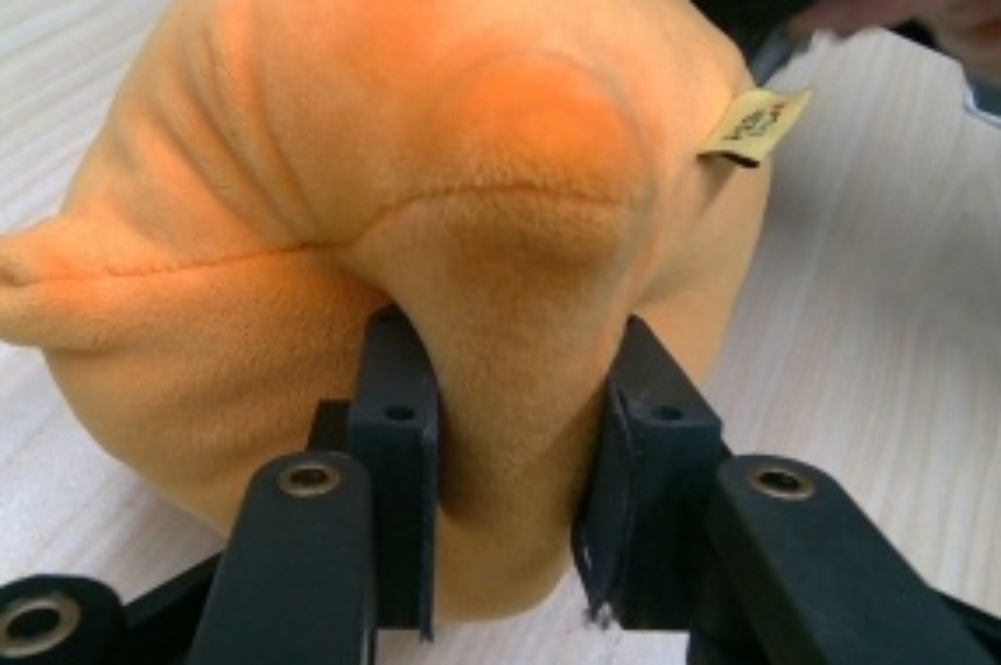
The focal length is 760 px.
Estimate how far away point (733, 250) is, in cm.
11.8
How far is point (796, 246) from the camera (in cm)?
25.2
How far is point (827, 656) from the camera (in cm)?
5.0
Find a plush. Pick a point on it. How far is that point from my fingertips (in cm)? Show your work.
Where the fingertips would meet: at (499, 376), depth ≈ 11.4 cm
Plush: at (425, 89), depth ≈ 9.7 cm
Ahead = object depth − fingertip depth = 9.7 − 11.4 = -1.7 cm
Right of the fingertips ≈ -1.1 cm
Down from the fingertips ≈ -3.8 cm
Distance = √(ahead² + right² + down²) = √((-1.7)² + (-1.1)² + (-3.8)²) = 4.3 cm
